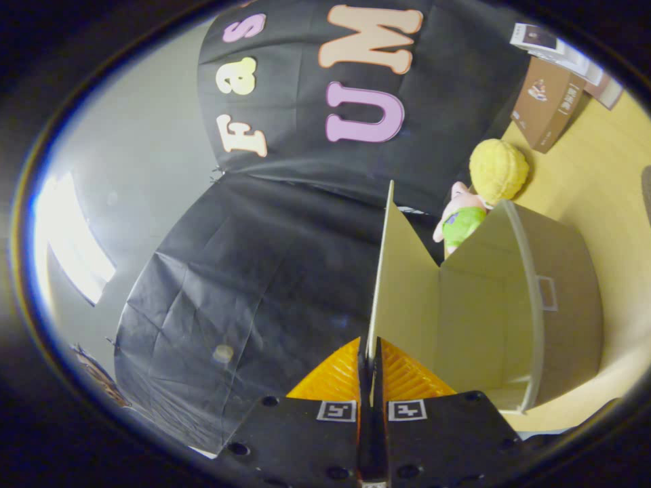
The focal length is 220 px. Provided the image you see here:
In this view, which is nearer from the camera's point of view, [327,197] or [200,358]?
[200,358]

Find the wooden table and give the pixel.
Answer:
(597,183)

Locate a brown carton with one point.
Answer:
(546, 102)

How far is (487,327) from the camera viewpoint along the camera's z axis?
268 mm

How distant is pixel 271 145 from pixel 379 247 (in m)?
0.81

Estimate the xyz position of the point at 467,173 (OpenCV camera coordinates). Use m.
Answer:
(0.591, -0.366, 0.773)

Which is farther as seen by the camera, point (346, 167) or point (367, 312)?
point (346, 167)

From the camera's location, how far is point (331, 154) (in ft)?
3.22

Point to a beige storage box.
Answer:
(567, 298)

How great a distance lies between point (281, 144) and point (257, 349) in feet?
3.39

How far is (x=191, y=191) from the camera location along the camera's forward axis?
1339 millimetres

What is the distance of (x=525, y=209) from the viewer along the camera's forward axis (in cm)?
18.4

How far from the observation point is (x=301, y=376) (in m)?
0.59

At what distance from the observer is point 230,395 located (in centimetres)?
53.3

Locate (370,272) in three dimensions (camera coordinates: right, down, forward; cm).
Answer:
(16.9, 12.6, 82.6)

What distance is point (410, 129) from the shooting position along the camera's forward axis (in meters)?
0.72

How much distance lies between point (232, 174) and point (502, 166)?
141.5 centimetres

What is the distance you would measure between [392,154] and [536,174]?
2.123 ft

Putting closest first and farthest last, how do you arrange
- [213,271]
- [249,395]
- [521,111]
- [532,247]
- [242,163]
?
[532,247]
[521,111]
[249,395]
[213,271]
[242,163]

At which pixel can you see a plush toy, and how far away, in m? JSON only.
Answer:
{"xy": [475, 209], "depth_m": 0.458}

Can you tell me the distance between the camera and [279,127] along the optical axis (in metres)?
0.91
